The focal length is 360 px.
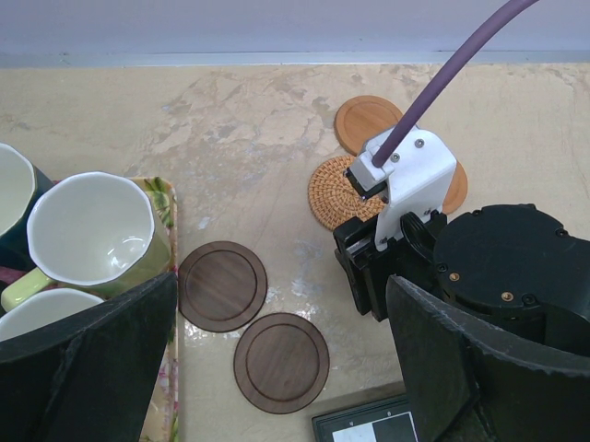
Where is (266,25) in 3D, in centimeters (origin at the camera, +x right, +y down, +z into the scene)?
(-4.2, -24.6, 44.2)

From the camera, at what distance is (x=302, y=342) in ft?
1.13

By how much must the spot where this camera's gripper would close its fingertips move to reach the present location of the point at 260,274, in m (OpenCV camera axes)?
(-0.032, 0.026, 0.211)

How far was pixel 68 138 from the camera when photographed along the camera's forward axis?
391 mm

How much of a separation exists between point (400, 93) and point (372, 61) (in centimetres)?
6.2

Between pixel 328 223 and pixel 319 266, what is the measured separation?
0.05 metres

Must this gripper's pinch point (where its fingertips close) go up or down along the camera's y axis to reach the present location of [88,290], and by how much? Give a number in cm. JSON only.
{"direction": "down", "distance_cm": 2.1}

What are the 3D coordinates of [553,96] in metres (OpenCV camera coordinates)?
(0.349, -0.177, 0.491)

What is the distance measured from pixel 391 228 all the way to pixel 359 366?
0.17 metres

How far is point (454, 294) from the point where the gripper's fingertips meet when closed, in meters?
0.07

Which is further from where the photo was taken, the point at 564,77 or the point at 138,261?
the point at 564,77

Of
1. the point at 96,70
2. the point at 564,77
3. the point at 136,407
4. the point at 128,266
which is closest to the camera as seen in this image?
the point at 136,407

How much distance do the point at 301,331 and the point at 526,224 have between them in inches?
9.37

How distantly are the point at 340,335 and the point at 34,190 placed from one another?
284 mm

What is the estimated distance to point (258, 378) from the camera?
33.0 centimetres

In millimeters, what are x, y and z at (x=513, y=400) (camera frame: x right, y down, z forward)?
(37, 31, 62)

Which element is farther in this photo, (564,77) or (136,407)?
(564,77)

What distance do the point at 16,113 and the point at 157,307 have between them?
406 millimetres

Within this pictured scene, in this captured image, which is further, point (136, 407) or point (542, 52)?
point (542, 52)

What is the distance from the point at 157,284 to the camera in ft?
0.42

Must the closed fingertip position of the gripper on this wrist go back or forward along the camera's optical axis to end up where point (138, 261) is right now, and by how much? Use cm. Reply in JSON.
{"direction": "forward", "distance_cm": 10.1}

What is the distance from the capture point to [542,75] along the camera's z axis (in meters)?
0.50

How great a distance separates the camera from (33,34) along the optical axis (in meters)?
0.42

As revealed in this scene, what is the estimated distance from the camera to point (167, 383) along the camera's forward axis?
32.1 centimetres

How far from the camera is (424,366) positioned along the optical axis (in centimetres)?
10.5

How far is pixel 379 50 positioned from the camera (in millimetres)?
486

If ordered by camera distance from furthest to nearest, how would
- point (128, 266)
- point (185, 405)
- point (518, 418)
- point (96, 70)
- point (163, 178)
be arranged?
point (96, 70) → point (163, 178) → point (185, 405) → point (128, 266) → point (518, 418)
